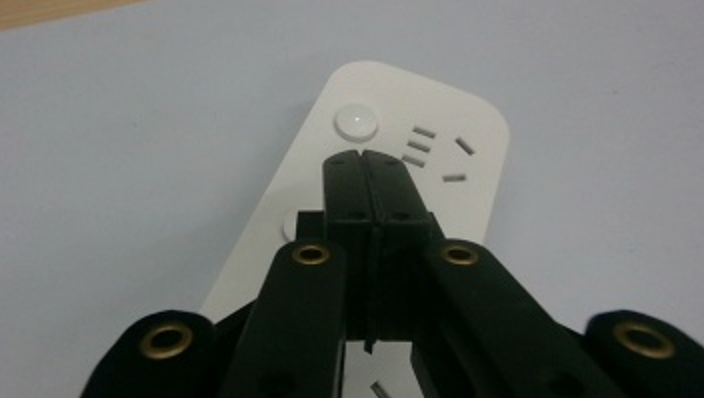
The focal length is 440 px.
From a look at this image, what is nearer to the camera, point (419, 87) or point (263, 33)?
point (419, 87)

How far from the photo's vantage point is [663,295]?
0.167 meters

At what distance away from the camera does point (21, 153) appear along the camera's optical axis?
168mm

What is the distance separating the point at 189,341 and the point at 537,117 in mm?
190

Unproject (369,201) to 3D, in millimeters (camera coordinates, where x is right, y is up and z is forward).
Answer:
(3, 0, 89)

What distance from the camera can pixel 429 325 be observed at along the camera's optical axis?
7.6 centimetres

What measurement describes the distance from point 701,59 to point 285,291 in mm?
268

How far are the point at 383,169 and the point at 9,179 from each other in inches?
6.02

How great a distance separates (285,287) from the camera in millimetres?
68

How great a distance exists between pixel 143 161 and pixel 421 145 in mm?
110

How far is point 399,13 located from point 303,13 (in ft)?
0.164

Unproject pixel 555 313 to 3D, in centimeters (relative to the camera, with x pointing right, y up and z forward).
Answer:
(7.3, -4.1, 16.0)

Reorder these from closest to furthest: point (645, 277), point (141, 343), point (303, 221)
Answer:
point (141, 343) → point (303, 221) → point (645, 277)

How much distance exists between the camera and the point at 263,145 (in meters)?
0.181

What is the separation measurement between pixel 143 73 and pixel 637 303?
225 millimetres

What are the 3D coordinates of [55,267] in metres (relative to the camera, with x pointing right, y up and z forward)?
(-0.106, -0.024, 0.147)

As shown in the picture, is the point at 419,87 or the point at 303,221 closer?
the point at 303,221

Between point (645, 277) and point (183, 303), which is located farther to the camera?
point (645, 277)

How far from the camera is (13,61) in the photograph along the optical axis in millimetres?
190

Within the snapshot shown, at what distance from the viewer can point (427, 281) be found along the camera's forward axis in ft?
0.249

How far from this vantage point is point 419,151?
5.86 inches

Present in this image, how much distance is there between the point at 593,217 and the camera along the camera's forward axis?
0.595 ft

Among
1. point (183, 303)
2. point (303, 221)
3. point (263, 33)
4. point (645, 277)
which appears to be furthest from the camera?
point (263, 33)
